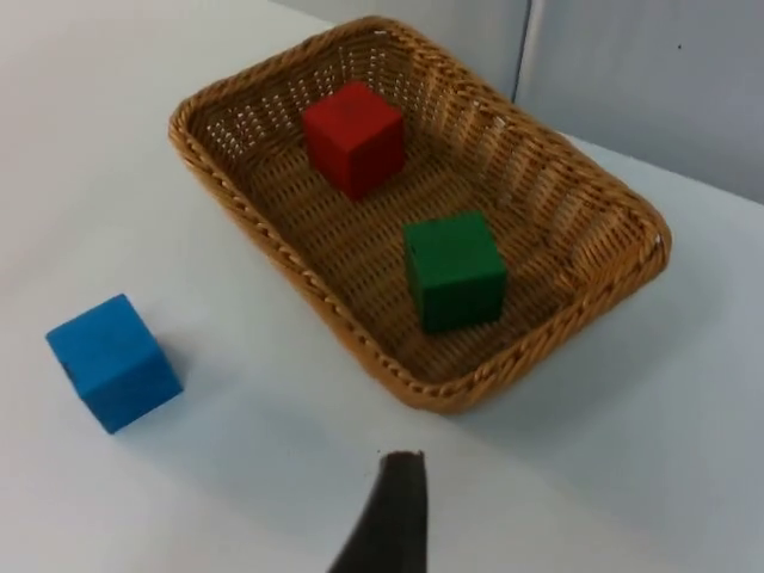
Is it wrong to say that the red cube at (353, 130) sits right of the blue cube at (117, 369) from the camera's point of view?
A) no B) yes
A)
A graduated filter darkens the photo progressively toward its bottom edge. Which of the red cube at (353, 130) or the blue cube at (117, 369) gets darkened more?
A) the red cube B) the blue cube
B)
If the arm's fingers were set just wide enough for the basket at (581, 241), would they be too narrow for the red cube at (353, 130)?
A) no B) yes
A)
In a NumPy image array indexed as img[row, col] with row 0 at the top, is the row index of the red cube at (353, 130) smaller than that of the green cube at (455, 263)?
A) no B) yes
B)
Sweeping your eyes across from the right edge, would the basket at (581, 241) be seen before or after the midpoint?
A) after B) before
B)
